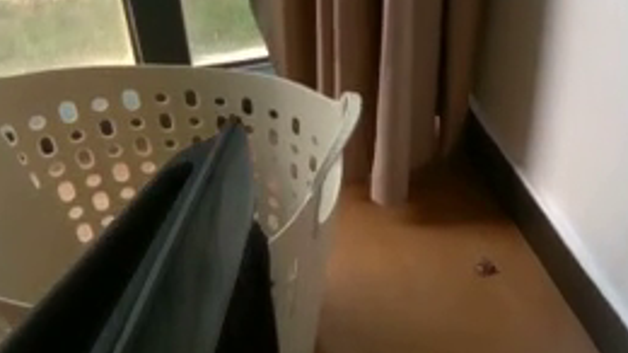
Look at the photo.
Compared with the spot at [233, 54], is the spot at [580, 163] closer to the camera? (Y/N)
Y
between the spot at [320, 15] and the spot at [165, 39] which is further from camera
the spot at [165, 39]
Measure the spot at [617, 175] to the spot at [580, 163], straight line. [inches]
3.1 inches
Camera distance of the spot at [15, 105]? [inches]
37.6 inches
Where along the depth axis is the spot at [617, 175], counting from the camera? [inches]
34.7 inches
